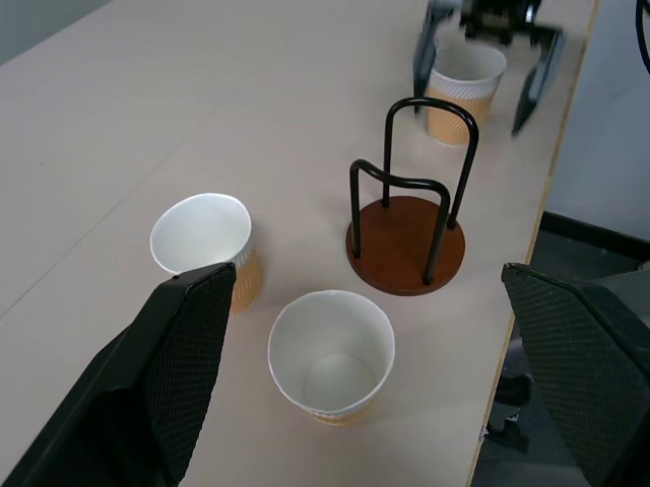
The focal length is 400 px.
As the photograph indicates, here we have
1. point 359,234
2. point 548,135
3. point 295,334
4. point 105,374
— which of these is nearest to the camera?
point 105,374

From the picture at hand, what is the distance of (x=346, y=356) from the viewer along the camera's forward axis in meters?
0.305

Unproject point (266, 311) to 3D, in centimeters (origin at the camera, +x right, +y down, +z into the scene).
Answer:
(-5.0, 5.7, 34.1)

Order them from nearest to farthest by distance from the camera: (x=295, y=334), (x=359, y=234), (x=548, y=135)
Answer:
1. (x=295, y=334)
2. (x=359, y=234)
3. (x=548, y=135)

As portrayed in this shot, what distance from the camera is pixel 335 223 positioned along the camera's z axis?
1.265 ft

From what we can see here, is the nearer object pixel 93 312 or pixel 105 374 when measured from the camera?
pixel 105 374

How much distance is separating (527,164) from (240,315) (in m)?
0.319

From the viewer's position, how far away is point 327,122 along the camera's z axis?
0.475m

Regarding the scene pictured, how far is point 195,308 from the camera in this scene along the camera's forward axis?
77mm

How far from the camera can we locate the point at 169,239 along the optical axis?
11.70 inches

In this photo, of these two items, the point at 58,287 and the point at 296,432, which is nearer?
the point at 296,432

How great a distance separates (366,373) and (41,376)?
10.69 inches

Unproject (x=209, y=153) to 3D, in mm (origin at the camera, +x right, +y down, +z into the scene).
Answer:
(-134, -107, 465)

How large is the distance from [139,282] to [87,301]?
0.050 m

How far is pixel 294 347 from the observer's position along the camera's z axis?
26.6cm

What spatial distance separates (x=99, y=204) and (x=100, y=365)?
1.428 feet

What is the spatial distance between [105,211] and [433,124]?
1.199 feet

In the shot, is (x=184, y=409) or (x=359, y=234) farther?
(x=359, y=234)

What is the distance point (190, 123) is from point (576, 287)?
504 millimetres

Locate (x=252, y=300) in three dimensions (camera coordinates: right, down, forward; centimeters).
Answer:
(-6.2, 4.7, 34.1)

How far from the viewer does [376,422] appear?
11.15 inches

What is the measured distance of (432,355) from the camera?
1.005 ft

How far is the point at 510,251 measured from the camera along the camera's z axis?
35.0 centimetres
